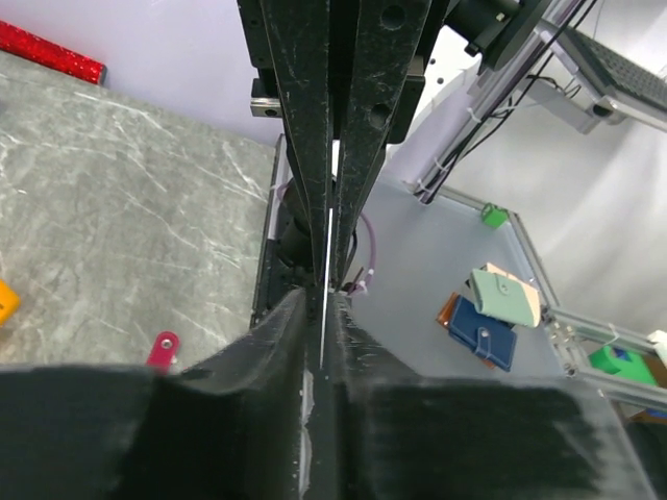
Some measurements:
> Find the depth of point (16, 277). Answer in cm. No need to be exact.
39
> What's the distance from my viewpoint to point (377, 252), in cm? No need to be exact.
64
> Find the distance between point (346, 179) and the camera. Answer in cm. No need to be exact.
16
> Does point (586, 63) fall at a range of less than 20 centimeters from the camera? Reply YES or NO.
NO
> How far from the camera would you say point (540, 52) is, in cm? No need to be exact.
58
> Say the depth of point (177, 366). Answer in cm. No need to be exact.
40
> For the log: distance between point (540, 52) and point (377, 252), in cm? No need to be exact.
37
